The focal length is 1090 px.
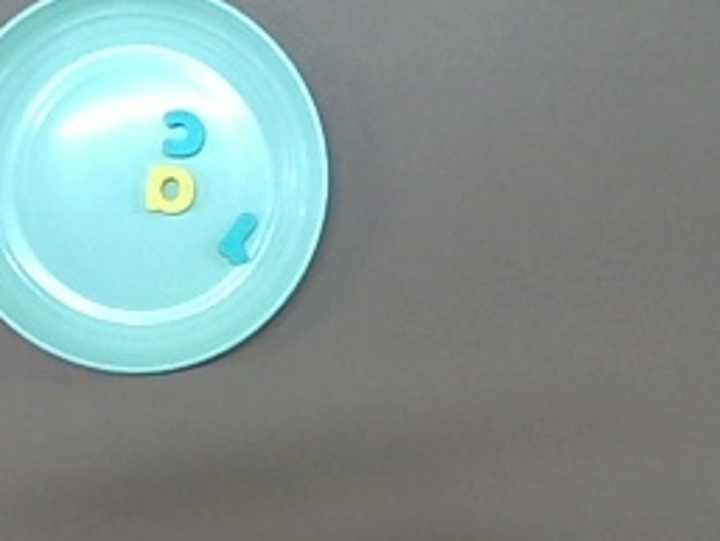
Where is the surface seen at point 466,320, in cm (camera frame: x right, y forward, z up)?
(5.6, 59.4, -2.8)

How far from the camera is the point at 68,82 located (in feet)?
1.83

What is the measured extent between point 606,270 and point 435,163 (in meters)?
0.11

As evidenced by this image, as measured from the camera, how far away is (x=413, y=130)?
1.918 feet

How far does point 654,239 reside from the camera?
60.2 cm

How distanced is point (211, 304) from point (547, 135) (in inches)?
7.80

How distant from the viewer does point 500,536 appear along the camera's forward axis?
1.977ft

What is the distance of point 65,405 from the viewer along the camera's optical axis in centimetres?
57.3

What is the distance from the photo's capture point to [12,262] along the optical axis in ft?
1.82

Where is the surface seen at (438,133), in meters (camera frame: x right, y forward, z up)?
(0.040, 0.586, 0.071)

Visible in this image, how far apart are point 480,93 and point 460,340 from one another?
130 millimetres

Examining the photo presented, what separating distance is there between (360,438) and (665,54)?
0.26 meters

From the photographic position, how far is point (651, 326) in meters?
0.60

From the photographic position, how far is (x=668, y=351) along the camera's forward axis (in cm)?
60.7

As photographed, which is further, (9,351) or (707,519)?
(707,519)

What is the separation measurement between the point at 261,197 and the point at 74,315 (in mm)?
116

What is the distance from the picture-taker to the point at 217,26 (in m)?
0.55

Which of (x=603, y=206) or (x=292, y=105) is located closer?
(x=292, y=105)

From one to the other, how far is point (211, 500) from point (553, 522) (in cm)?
19.0

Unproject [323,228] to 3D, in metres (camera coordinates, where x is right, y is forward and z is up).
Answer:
(-0.020, 0.582, 0.021)
